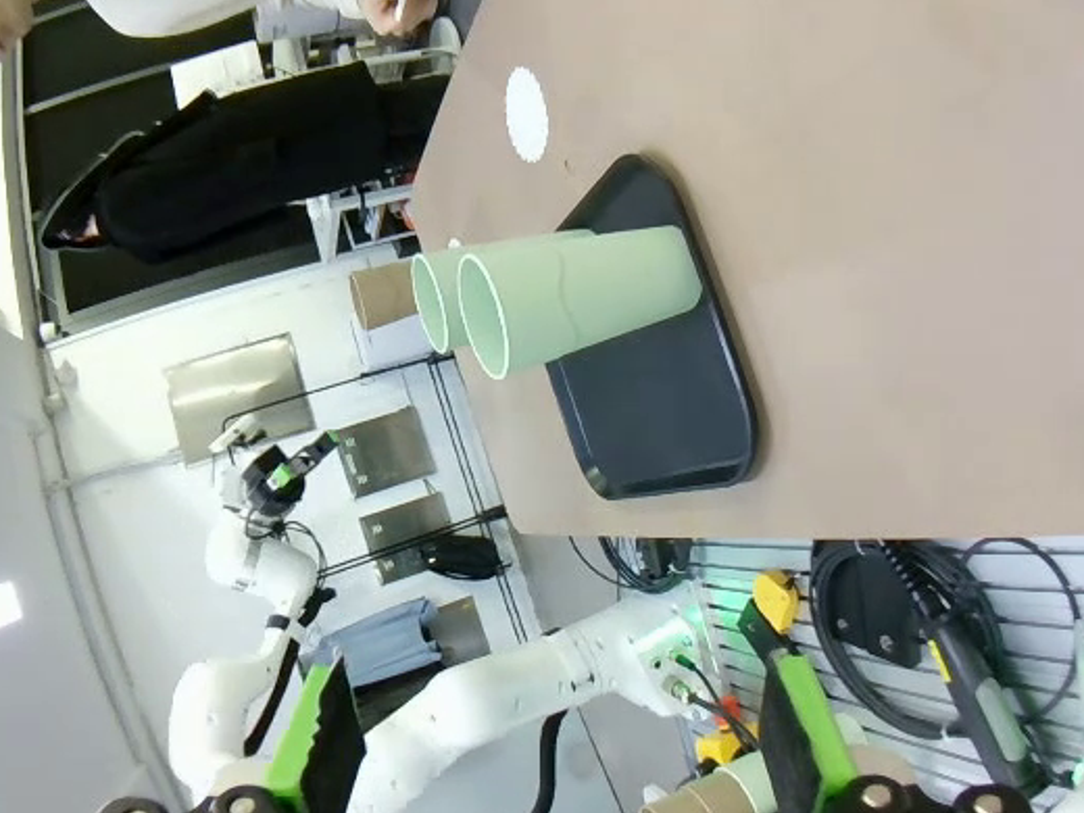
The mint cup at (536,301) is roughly three inches across.
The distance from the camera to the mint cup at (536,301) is eighteen inches.
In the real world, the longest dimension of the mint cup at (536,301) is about seven inches.
